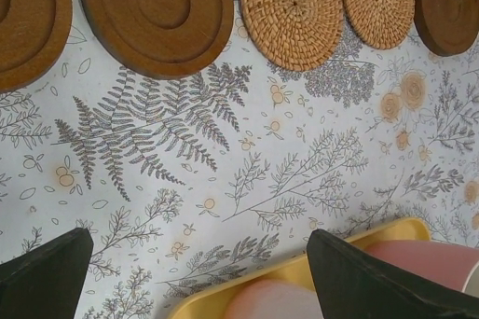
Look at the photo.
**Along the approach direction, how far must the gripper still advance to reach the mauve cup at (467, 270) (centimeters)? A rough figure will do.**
4 cm

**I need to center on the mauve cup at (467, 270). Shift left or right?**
right

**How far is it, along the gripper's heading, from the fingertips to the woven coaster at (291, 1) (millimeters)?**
231 mm

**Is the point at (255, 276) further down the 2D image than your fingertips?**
yes

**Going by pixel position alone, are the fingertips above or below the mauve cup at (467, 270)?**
above

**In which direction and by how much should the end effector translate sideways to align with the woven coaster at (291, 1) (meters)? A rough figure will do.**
0.07 m right

